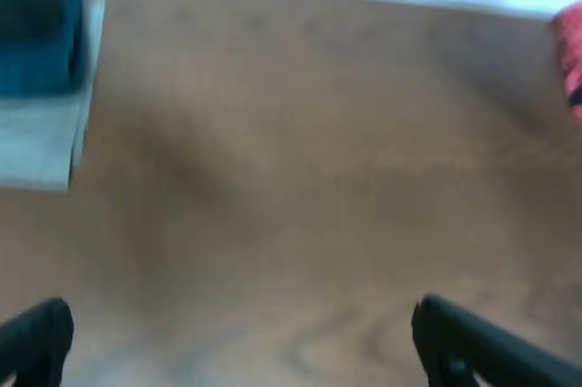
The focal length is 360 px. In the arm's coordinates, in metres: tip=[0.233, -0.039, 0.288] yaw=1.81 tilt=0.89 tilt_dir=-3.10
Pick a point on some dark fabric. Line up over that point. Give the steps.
Dark fabric: pixel (11, 55)
Where the gripper would land: (172, 335)
Offset right in the picture ~ -0.189 m
Offset up in the picture ~ 0.260 m
Picture right, in the arm's axes = (cos(yaw), sin(yaw)) = (cos(1.81), sin(1.81)) = (-0.237, 0.972)
Picture up, in the arm's axes = (-sin(yaw), cos(yaw)) = (-0.972, -0.237)
Move = offset right * picture right + offset up * picture up = -0.189 * (-0.237, 0.972) + 0.260 * (-0.972, -0.237) = (-0.208, -0.245) m
New position = tip + move = (0.233, -0.039) + (-0.208, -0.245) = (0.025, -0.284) m
Length of the move = sqrt((-0.208)**2 + (-0.245)**2) = 0.321 m
Lined up already (within 0.02 m)? 0.321 >= 0.02, so no
